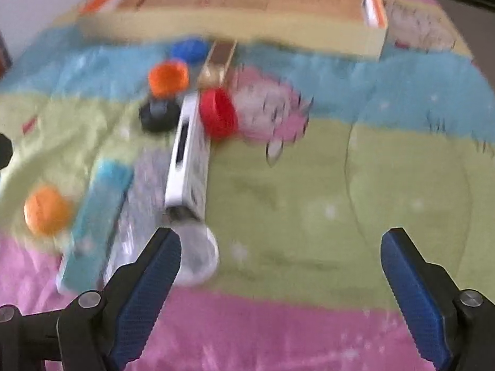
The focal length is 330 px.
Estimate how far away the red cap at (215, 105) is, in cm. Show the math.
True size ~ 3.1 cm
Edges: (210, 88), (225, 137)
Size in pixels = sqrt((225 - 210)**2 + (137 - 88)**2) = 51 px
Distance from the camera = focal length * true size / size in pixels = 330 * 3.1 / 51 = 20.1 cm
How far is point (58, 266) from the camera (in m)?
0.14
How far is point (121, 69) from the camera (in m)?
0.25
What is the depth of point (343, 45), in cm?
26.3
